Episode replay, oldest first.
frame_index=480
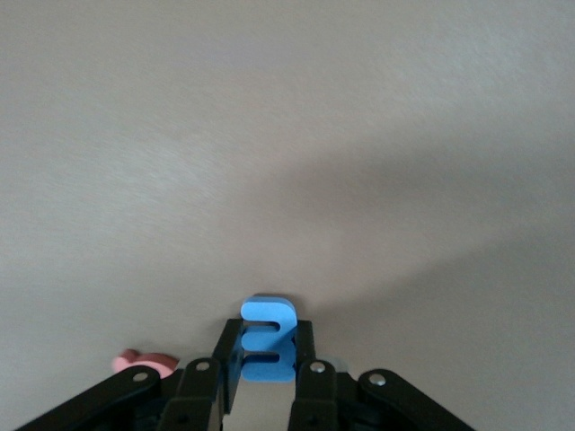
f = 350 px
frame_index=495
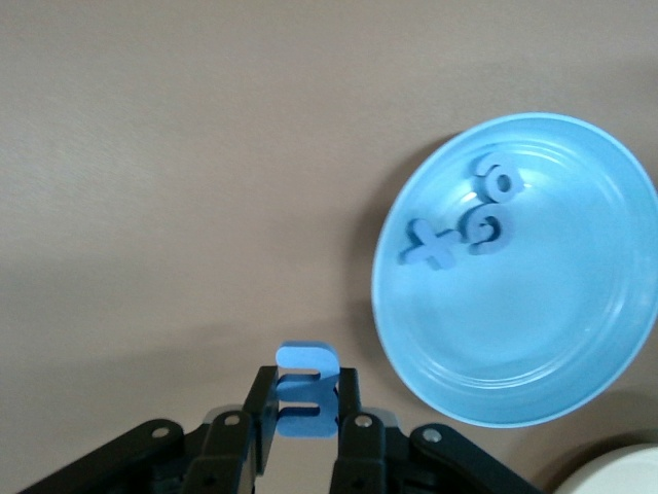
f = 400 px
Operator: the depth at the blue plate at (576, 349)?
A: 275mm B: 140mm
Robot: A
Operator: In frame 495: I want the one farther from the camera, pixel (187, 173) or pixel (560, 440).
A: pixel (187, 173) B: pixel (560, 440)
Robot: B
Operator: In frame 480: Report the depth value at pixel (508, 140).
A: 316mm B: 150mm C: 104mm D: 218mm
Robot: B
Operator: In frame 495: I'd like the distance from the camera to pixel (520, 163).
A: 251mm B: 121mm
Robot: A
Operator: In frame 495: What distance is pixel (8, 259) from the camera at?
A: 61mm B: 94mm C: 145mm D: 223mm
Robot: D
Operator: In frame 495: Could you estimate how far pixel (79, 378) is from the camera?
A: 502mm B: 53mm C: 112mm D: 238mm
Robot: D
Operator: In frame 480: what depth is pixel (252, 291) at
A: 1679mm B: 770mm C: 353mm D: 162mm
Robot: D
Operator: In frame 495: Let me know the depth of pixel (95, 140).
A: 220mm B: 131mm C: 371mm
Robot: A
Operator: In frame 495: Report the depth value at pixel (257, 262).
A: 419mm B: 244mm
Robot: B
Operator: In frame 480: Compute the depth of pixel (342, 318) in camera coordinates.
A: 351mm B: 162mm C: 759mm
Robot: B
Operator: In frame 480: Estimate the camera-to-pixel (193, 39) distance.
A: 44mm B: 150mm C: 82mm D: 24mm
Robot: B
